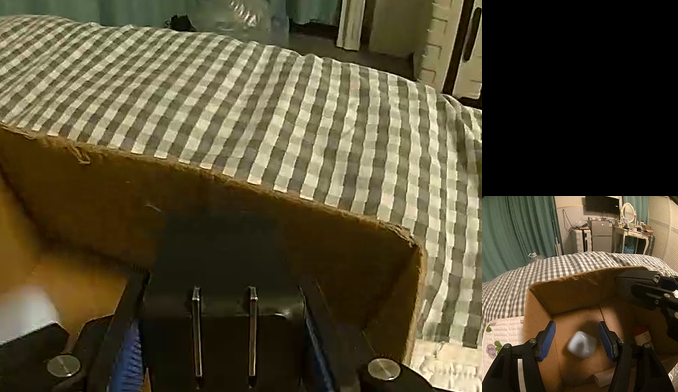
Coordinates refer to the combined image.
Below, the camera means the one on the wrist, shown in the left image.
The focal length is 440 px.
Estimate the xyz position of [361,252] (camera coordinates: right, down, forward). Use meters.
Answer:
(0.046, 0.022, 0.163)

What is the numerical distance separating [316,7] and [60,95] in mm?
1914

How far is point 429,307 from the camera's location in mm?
242

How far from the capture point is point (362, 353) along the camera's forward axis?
8.5cm

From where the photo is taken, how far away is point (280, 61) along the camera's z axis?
397 mm

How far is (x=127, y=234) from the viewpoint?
0.22 meters

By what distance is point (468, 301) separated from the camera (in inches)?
9.46

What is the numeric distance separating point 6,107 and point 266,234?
33.9 centimetres

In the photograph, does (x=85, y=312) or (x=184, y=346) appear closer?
(x=184, y=346)

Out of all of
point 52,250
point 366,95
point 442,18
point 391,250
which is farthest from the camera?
point 442,18

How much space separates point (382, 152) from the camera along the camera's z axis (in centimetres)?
31.0

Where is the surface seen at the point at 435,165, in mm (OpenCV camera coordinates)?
(148, -22, 308)

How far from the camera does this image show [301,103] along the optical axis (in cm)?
34.5

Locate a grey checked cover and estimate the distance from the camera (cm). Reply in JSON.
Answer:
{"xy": [365, 134], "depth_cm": 32.6}

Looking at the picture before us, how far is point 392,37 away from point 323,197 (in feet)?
6.22

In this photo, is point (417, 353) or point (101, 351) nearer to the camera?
point (101, 351)

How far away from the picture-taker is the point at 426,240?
0.886ft

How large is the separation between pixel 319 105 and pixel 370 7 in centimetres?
181.8

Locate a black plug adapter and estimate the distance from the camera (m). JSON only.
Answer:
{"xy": [224, 332], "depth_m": 0.096}
